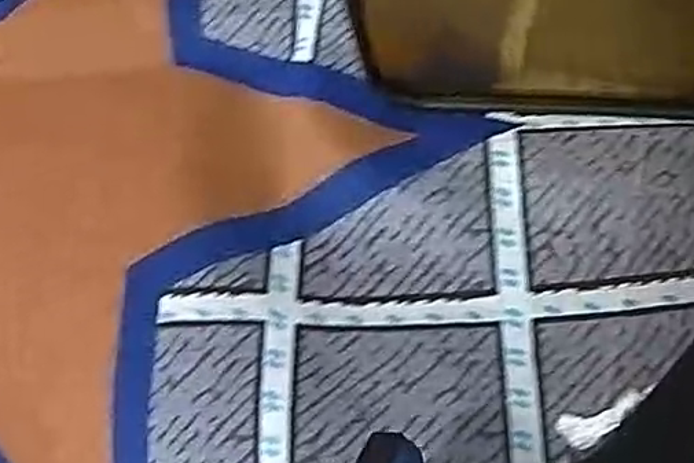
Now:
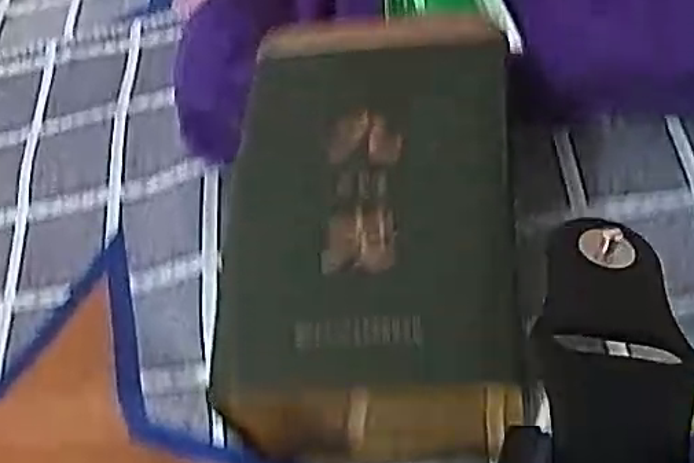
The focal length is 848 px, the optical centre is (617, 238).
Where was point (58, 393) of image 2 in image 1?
[86, 4]
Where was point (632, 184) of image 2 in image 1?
out of view
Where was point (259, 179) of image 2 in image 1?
out of view
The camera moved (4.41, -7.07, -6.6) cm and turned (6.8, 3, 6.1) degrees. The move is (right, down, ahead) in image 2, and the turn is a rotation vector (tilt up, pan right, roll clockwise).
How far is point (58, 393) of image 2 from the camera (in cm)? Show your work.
In image 1: (86, 4)
Lens distortion: too large to triangulate
Estimated depth ≈ 23.1 cm
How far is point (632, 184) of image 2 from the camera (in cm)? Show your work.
In image 1: out of view, so can't triangulate
Estimated depth ≈ 29.5 cm
